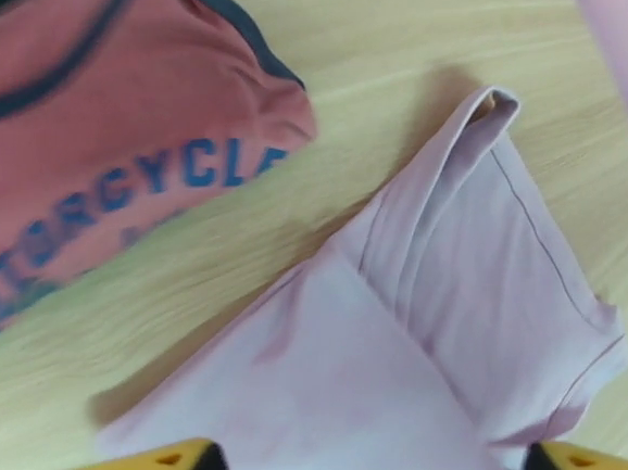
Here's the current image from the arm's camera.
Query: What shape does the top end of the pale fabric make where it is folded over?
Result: It curls over into a narrow, rounded loop.
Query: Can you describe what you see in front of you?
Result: A crumpled pale lilac garment lies in front of me, with part of a reddish garment with blue lettering at the upper left. A bit of something pink shows at the upper right corner. Two yellow and black tips, probably my gripper's, show along the bottom edge.
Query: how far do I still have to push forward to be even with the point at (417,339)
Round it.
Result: 17cm
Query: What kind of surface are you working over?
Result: A light wood-grain surface.
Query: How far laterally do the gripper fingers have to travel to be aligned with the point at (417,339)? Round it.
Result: 3cm to the right
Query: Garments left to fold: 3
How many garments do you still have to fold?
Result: I still have 3 garments to fold.
